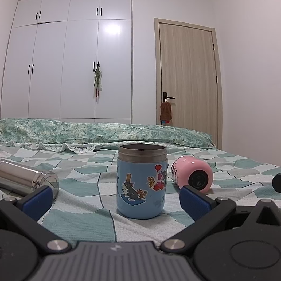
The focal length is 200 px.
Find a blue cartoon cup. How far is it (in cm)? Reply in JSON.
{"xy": [141, 181], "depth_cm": 28.7}
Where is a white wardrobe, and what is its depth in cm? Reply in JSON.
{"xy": [75, 61], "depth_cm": 233.5}
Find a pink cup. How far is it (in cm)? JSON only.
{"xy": [194, 177], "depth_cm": 39.0}
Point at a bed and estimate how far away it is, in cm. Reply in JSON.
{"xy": [86, 216], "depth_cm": 28.7}
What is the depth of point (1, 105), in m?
2.334
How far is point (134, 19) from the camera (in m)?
2.333
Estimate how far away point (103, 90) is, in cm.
235.8
